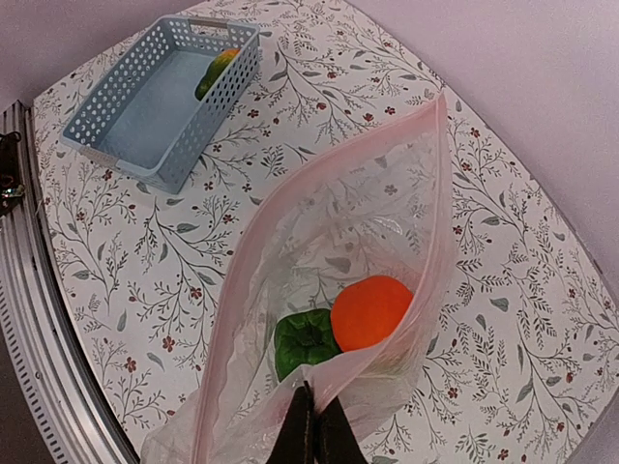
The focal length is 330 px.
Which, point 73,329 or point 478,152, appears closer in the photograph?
point 73,329

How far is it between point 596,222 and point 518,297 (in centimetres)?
19.5

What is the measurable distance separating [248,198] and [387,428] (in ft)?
1.106

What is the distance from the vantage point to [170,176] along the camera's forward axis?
388mm

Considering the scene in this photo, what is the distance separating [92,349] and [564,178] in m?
0.731

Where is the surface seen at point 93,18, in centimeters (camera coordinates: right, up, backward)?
(-47.8, 46.3, -51.0)

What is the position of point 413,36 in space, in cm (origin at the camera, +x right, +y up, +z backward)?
(19.0, 35.8, -51.8)

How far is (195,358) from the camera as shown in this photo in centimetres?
35.7

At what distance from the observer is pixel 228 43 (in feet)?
1.576

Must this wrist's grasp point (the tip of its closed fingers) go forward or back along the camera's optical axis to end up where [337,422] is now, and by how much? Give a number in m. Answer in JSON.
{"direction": "back", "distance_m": 0.023}

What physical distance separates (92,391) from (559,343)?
2.122 ft

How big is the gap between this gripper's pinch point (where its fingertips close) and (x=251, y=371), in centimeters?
28.1

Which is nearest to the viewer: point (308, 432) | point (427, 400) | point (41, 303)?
point (308, 432)

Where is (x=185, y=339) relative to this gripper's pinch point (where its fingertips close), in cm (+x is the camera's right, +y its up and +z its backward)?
(-15.3, -8.1, -27.0)

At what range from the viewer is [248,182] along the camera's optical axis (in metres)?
0.436

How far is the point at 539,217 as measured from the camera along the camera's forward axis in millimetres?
424

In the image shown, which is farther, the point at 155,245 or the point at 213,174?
the point at 213,174

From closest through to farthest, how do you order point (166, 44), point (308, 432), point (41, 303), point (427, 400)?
point (308, 432), point (427, 400), point (41, 303), point (166, 44)

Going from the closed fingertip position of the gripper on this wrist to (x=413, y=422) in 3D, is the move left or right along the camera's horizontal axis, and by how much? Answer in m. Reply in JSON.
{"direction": "right", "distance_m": 0.120}

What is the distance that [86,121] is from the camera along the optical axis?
412mm

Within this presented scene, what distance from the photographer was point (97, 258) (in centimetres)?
39.5

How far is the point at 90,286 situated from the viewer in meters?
0.381

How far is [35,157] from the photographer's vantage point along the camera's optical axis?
45.9 centimetres

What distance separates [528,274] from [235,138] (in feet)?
1.531

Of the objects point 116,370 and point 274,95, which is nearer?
point 116,370

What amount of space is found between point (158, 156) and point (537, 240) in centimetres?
58.0

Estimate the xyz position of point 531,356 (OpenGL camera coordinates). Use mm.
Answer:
(299, -171, -355)
